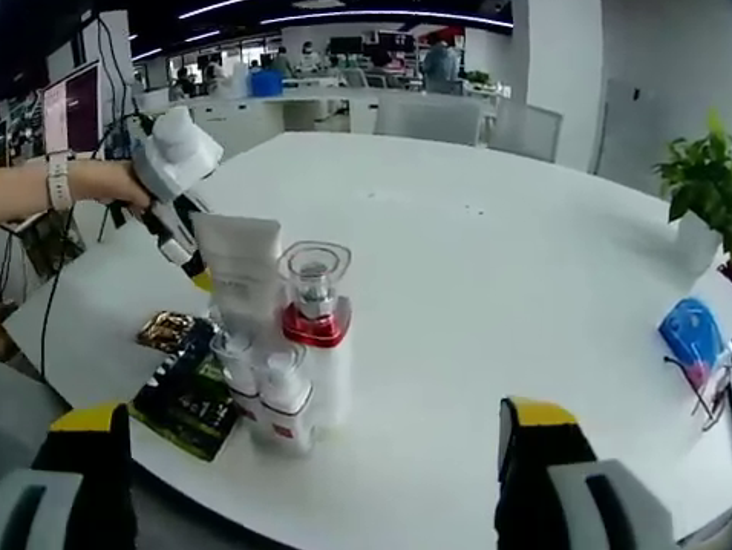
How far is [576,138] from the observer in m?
2.086

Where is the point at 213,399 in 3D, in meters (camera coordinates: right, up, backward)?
(-0.137, -0.118, -0.261)

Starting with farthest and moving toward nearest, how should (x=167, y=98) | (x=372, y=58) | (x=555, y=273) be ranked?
(x=372, y=58)
(x=167, y=98)
(x=555, y=273)

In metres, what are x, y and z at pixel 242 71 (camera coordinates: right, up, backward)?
(-1.065, 1.882, -2.377)

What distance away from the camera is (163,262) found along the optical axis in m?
0.438

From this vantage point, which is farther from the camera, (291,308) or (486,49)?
(486,49)

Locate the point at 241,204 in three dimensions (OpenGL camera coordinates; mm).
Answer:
(-252, 144, -611)

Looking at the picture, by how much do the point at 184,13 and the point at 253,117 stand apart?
3.658m

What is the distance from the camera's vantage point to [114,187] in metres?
0.225

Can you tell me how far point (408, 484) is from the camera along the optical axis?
0.215 metres

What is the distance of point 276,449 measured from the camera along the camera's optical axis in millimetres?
233

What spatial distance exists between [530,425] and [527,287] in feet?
1.265

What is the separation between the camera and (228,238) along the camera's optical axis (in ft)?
0.557

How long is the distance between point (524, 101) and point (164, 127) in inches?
105.51

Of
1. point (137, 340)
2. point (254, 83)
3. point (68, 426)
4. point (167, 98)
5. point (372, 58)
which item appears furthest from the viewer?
point (372, 58)

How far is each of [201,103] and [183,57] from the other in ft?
11.640

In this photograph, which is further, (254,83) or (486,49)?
(486,49)

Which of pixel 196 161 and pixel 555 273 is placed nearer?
pixel 196 161

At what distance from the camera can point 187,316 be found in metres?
0.351

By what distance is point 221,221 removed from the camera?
6.55 inches

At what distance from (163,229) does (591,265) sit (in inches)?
25.04

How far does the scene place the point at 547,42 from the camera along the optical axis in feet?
5.515

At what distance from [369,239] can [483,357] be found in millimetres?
263
